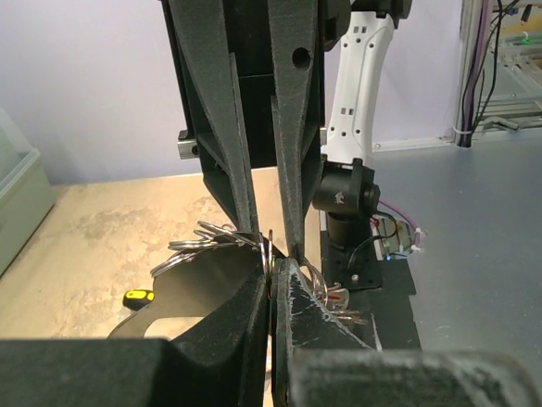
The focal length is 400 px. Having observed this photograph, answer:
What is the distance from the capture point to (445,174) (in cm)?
71.0

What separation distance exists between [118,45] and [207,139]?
668 mm

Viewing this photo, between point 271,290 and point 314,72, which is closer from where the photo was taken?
point 271,290

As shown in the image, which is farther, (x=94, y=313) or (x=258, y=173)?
(x=258, y=173)

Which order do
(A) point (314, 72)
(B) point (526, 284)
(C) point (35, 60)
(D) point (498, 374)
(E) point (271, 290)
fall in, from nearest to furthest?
(D) point (498, 374)
(E) point (271, 290)
(A) point (314, 72)
(B) point (526, 284)
(C) point (35, 60)

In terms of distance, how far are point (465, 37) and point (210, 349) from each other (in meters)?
0.76

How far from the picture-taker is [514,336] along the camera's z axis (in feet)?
1.46

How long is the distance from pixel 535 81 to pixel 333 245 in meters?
0.76

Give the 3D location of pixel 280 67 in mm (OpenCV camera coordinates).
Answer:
(4, -53, 155)

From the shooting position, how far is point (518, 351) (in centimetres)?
42.9

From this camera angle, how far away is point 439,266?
0.54 m

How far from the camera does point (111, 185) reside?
85.8cm

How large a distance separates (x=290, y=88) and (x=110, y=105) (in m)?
0.76

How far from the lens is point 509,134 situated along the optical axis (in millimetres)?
782

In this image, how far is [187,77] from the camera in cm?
18.0

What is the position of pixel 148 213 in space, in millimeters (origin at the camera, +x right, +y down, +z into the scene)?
(-227, 19, 760)

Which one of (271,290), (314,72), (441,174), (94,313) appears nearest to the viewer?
(271,290)

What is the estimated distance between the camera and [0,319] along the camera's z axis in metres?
0.60

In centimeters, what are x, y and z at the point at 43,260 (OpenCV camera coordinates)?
(-38.3, 9.5, 69.6)

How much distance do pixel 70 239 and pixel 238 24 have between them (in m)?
0.67

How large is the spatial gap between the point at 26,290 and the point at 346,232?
0.50 meters

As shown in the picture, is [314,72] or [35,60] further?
[35,60]

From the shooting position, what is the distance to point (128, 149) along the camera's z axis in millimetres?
883
